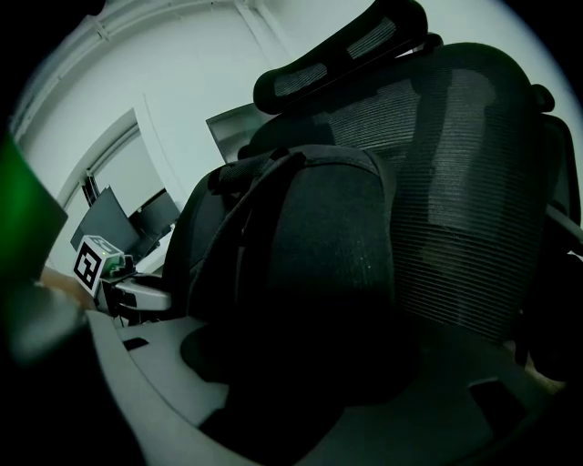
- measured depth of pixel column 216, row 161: 0.874 m.
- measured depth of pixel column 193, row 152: 0.788 m.
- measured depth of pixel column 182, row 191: 0.830 m.
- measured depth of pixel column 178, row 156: 0.750 m.
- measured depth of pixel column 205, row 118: 0.740 m.
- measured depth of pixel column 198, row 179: 0.856 m.
